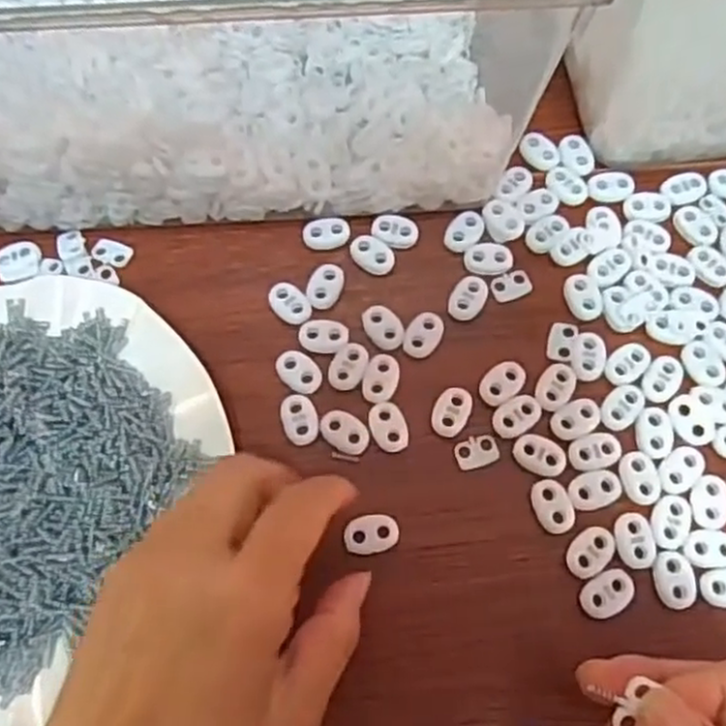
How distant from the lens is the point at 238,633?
0.203 metres

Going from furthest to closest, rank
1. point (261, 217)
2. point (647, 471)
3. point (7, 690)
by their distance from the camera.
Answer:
point (261, 217)
point (647, 471)
point (7, 690)

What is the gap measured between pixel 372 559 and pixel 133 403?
120 millimetres

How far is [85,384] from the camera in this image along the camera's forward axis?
311 mm

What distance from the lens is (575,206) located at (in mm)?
358

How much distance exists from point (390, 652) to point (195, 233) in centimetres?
21.3

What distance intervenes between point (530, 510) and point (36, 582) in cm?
20.2

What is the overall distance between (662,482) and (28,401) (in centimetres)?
27.1

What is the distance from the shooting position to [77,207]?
1.143ft

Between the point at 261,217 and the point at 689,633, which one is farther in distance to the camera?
the point at 261,217

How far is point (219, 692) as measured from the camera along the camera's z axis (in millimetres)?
199

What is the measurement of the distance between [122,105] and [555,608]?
0.285m

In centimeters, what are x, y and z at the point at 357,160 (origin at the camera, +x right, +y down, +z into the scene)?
(-0.3, -9.7, 34.8)

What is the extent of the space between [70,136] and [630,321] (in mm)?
261

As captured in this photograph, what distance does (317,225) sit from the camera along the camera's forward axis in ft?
1.159

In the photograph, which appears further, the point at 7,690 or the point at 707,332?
the point at 707,332

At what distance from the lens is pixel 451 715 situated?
286 millimetres

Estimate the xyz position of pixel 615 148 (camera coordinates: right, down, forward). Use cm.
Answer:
(12.4, -10.5, 35.8)

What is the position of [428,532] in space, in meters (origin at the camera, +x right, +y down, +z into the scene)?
(0.028, 0.072, 0.308)

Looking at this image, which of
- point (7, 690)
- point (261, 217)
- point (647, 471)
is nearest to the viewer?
point (7, 690)

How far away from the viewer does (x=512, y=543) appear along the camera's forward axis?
12.03 inches

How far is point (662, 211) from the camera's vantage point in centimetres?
35.4

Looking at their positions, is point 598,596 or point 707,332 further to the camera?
point 707,332
